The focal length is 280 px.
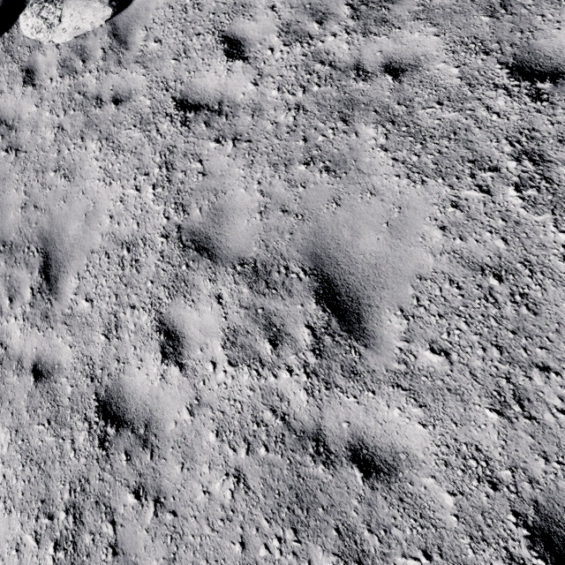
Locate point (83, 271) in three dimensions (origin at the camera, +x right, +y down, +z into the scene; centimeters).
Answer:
(-273, -15, 388)

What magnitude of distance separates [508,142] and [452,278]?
4.97 ft

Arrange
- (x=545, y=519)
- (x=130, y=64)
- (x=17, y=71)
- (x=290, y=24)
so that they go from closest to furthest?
(x=545, y=519) < (x=290, y=24) < (x=130, y=64) < (x=17, y=71)

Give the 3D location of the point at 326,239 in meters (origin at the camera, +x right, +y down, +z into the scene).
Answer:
(0.46, -0.45, 3.00)

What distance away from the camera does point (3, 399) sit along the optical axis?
12.2 feet

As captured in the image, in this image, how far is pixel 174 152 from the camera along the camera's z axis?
3.92m

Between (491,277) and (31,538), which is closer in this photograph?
(491,277)

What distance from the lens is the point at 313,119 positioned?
3.46 meters

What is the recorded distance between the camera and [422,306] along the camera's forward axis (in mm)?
2586

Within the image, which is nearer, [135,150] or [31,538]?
[31,538]

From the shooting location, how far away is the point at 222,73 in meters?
4.02

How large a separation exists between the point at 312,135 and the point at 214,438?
3.53 meters

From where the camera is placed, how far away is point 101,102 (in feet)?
15.1

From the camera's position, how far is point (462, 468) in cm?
222

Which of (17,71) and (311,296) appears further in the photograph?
(17,71)

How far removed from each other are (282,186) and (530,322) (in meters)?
2.71

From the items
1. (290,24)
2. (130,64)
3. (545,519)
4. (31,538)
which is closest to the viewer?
(545,519)

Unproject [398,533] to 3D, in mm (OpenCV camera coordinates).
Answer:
(907, 1962, 2207)

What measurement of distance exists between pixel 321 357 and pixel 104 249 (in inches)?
128

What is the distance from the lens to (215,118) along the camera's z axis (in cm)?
389

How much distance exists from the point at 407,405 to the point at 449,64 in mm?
3647

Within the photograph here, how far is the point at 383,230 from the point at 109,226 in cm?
360

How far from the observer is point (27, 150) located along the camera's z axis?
4812mm
